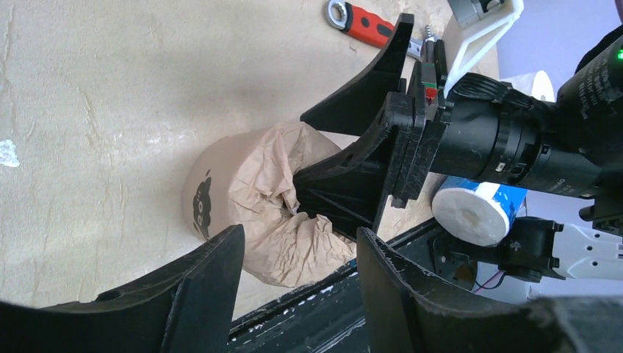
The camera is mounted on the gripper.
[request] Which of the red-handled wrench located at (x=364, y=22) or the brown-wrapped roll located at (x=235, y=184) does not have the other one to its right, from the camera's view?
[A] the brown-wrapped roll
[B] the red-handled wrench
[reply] B
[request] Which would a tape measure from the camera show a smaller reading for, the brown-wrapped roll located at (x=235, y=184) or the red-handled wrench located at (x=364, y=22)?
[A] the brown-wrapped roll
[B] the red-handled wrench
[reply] A
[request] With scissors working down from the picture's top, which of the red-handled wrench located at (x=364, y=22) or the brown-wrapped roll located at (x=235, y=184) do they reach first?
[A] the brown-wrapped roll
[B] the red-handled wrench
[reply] B
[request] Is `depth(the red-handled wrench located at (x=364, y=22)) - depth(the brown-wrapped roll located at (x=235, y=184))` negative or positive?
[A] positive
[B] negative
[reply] A
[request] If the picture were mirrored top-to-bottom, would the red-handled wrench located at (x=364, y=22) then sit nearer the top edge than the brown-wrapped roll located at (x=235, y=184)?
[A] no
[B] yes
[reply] A
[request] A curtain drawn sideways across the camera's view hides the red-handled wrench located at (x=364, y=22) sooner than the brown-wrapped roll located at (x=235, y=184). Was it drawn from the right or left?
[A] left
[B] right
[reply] B
